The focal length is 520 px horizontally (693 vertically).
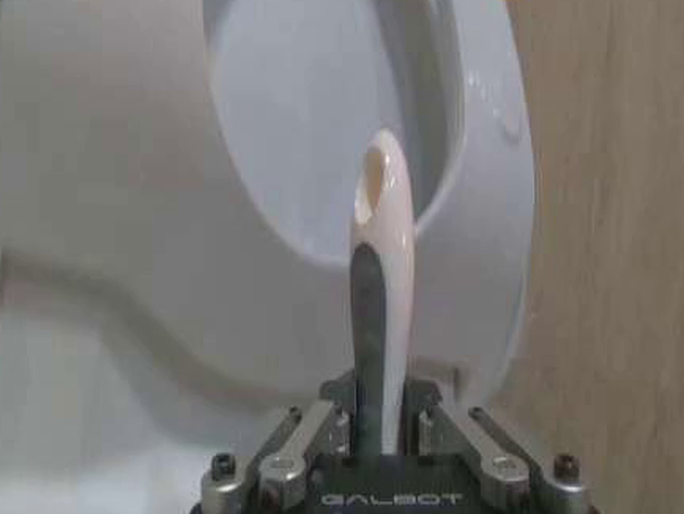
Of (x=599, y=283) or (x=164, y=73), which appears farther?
(x=599, y=283)

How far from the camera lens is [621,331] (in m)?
0.637

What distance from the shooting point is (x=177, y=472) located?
0.312m

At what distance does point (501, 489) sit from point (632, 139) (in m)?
0.666

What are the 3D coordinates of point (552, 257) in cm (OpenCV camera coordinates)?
(30.8, 0.1, 74.0)

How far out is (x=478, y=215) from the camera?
0.389 meters

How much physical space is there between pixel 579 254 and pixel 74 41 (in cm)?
65.1

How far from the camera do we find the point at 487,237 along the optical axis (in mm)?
396

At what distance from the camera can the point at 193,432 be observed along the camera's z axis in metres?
0.326

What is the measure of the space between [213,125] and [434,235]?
0.167 metres

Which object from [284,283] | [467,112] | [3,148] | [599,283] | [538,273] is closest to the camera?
[3,148]

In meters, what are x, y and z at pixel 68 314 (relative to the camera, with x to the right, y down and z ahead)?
(-0.147, 0.023, 0.280)

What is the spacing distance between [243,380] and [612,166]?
581 mm

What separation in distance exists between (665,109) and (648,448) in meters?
0.321

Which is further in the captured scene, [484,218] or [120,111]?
[484,218]

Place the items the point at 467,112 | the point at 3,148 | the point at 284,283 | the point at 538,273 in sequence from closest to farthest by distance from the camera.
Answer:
the point at 3,148, the point at 284,283, the point at 467,112, the point at 538,273

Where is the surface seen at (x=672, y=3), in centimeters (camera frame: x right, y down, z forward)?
(44.3, -25.4, 65.9)

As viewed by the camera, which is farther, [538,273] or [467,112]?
[538,273]

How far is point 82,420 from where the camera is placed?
285mm

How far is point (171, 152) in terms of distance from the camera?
283 millimetres

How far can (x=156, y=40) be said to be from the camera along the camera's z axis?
27.2cm

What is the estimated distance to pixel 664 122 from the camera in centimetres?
63.8

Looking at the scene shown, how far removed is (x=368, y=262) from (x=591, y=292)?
587 millimetres
